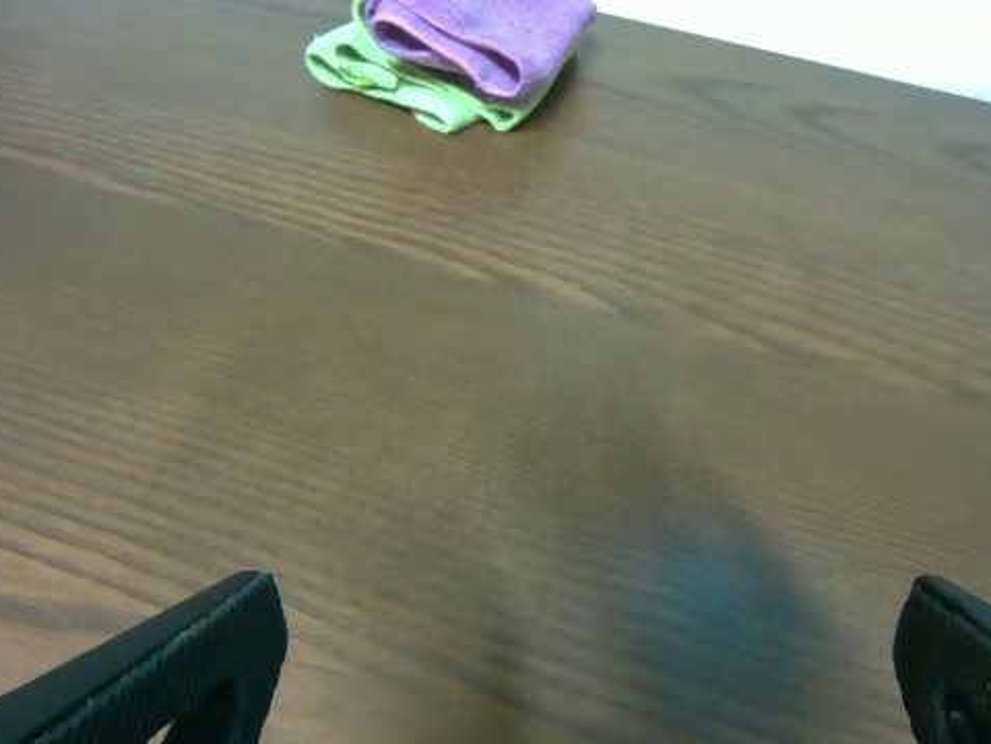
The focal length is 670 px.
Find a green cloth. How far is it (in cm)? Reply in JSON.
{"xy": [347, 63], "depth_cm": 39.5}
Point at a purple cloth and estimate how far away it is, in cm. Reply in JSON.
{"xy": [500, 42], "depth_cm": 37.1}
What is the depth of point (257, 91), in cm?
40.0
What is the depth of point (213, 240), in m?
0.311
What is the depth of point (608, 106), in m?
0.445
